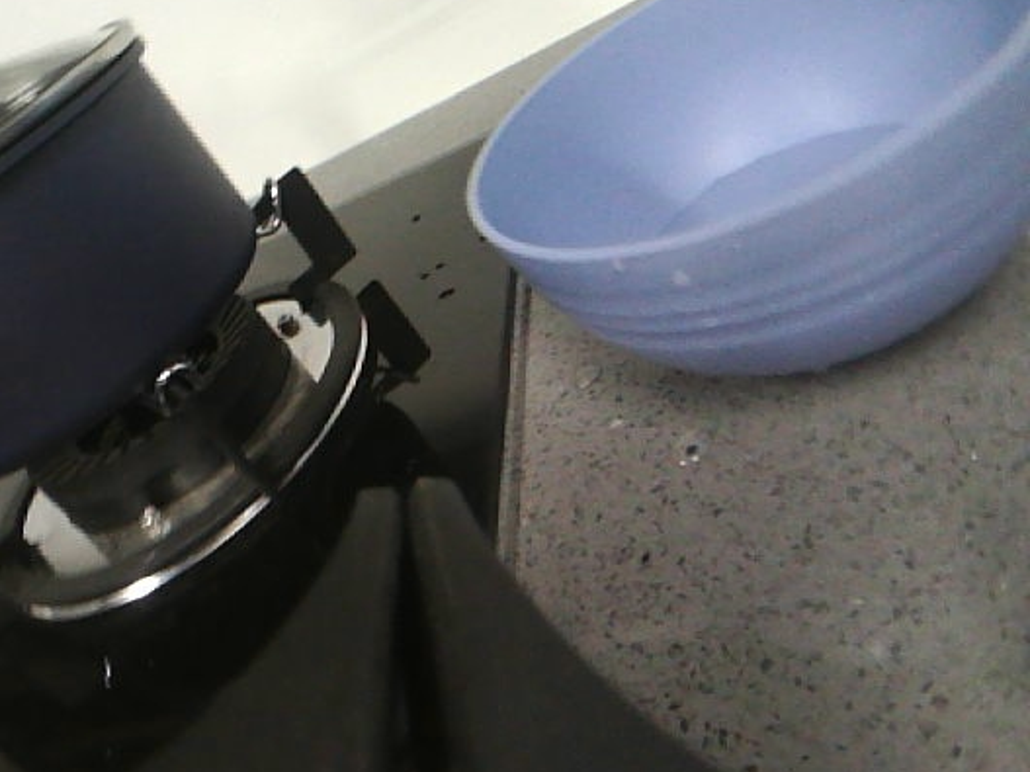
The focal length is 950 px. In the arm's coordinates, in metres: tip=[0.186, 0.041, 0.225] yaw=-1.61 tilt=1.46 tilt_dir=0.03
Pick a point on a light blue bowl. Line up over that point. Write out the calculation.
Light blue bowl: at (776, 161)
Going straight down, the gripper lands: below the image
Gap right in the image ≈ 0.089 m
Gap up in the image ≈ 0.203 m
Image right, in the arm's axes = (cos(yaw), sin(yaw)) = (cos(-1.61), sin(-1.61)) = (-0.039, -0.999)
Image up, in the arm's axes = (-sin(yaw), cos(yaw)) = (0.999, -0.039)
Move = gap right × image right + gap up × image up = 0.089 × (-0.039, -0.999) + 0.203 × (0.999, -0.039) = (0.199, -0.097) m
New position = tip + move = (0.186, 0.041) + (0.199, -0.097) = (0.385, -0.056) m
Length of the move = √(0.199² + (-0.097)²) = 0.221 m
Lined up to begin with (within 0.02 m)? 0.221 ≥ 0.02, so no
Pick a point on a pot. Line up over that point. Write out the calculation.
Pot: at (16, 296)
Going straight down, the gripper lands: below the image
Gap right in the image ≈ -0.126 m
Gap up in the image ≈ 0.165 m
Image right, in the arm's axes = (cos(yaw), sin(yaw)) = (cos(-1.61), sin(-1.61)) = (-0.039, -0.999)
Image up, in the arm's axes = (-sin(yaw), cos(yaw)) = (0.999, -0.039)
Move = gap right × image right + gap up × image up = -0.126 × (-0.039, -0.999) + 0.165 × (0.999, -0.039) = (0.170, 0.119) m
New position = tip + move = (0.186, 0.041) + (0.170, 0.119) = (0.356, 0.160) m
Length of the move = √(0.170² + 0.119²) = 0.208 m
Lined up to begin with (within 0.02 m)? 0.208 ≥ 0.02, so no
